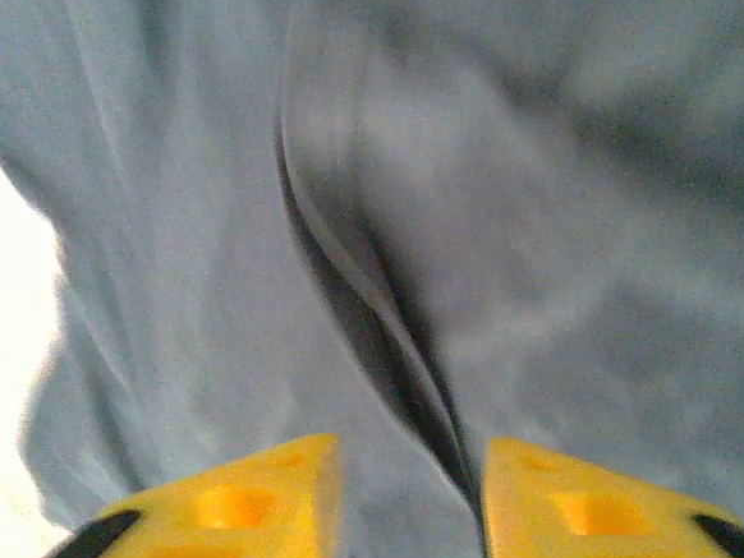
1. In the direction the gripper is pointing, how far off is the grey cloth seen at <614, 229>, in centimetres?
It's 5.0 centimetres.
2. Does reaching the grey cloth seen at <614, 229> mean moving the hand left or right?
Right, that's it.
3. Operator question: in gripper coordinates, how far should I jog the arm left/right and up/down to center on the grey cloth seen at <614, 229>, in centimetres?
Go 5.0 centimetres right and 2.7 centimetres up.
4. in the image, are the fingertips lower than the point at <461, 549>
No.
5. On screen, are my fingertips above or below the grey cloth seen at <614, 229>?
In the picture, the fingertips are below the grey cloth seen at <614, 229>.
